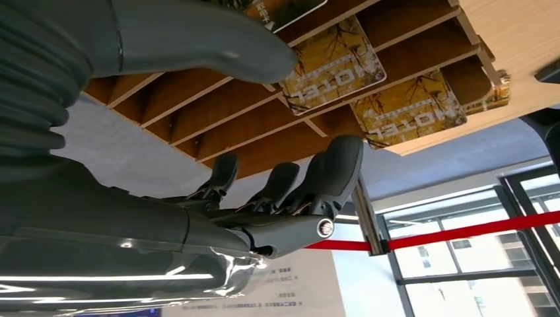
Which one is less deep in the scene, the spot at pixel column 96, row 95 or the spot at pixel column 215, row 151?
the spot at pixel column 96, row 95

